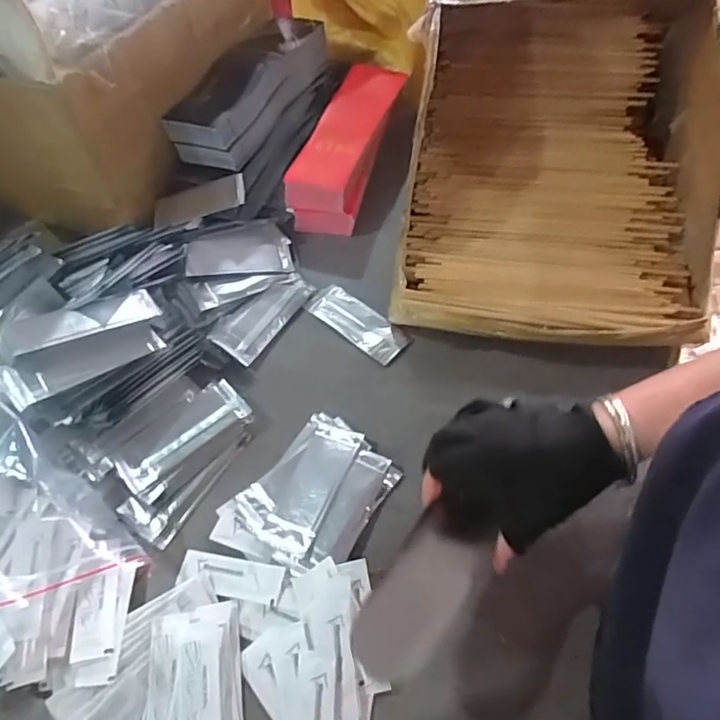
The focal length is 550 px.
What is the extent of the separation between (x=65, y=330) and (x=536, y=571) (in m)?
0.445

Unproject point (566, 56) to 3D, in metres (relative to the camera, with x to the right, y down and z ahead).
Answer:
(0.255, -0.374, 0.680)

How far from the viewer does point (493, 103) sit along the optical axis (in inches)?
26.55

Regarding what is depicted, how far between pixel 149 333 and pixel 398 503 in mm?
276

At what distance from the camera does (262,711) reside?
0.400 metres

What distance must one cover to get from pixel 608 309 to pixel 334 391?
28.1 cm

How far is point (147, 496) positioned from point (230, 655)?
0.502 ft

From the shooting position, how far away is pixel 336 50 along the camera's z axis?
2.748 feet

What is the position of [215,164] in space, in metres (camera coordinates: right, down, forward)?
(-0.177, -0.240, 0.676)

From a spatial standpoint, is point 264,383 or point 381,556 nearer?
point 381,556

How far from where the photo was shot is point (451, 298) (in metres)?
0.552

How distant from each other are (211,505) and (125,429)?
0.110 m

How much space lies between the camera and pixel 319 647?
41.0cm

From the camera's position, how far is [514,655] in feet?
1.362

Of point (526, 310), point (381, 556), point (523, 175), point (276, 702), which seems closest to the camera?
point (276, 702)

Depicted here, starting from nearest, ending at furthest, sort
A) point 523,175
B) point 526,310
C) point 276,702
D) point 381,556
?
point 276,702, point 381,556, point 526,310, point 523,175

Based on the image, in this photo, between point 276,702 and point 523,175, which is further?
point 523,175

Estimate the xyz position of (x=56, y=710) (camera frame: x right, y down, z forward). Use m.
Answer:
(-0.222, 0.257, 0.404)

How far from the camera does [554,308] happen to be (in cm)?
53.9

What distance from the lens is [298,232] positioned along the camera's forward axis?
694 mm

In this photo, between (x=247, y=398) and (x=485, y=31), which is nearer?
(x=247, y=398)

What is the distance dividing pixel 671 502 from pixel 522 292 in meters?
0.285

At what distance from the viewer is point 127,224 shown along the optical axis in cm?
65.5
